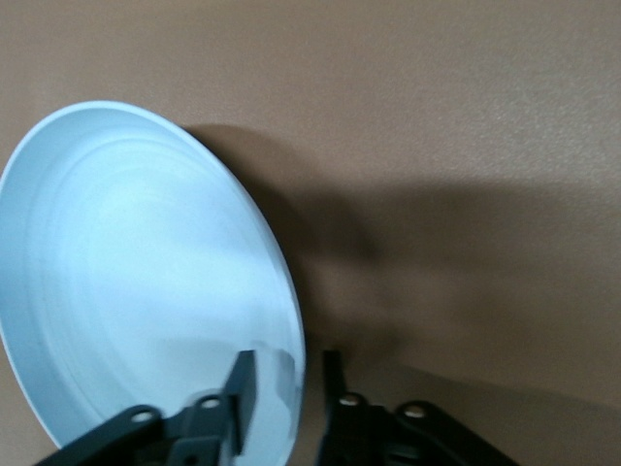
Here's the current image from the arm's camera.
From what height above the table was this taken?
Approx. 5.7 inches
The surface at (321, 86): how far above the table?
Approx. 0.0 inches
